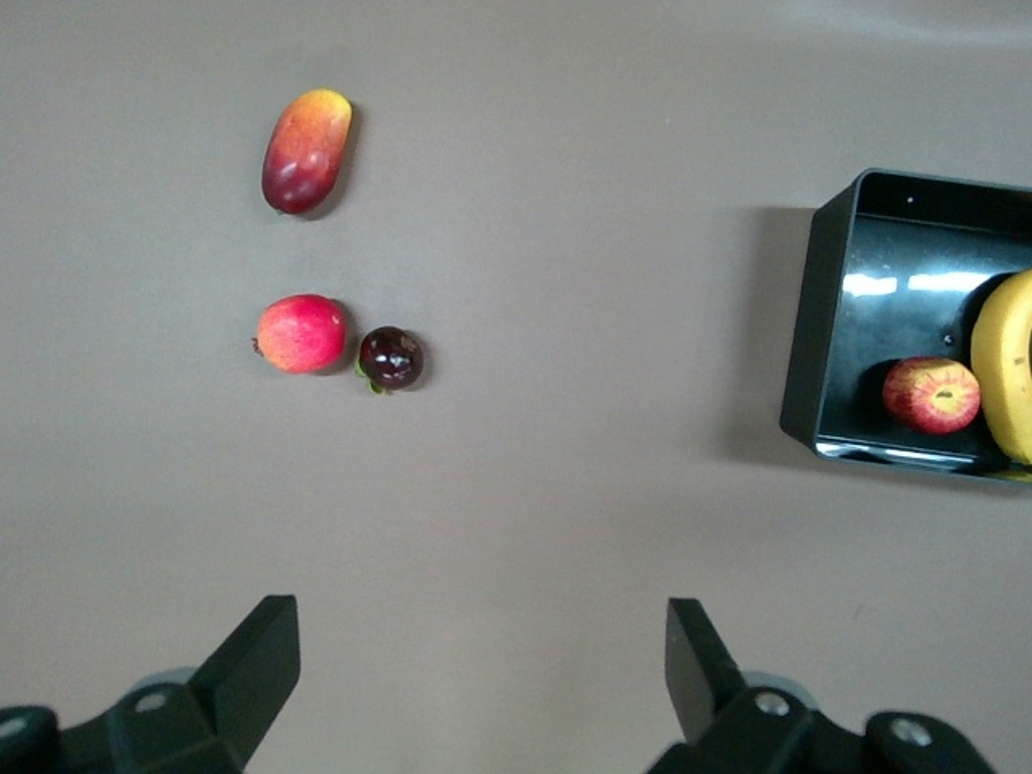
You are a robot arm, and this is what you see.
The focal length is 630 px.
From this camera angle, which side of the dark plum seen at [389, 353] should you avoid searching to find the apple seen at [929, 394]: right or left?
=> Left
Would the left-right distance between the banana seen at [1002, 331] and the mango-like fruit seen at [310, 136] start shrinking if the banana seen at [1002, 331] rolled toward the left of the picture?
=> Yes
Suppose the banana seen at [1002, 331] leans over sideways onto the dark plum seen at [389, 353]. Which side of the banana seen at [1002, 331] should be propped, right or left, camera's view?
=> Left
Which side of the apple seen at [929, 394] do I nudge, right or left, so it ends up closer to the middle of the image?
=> Right
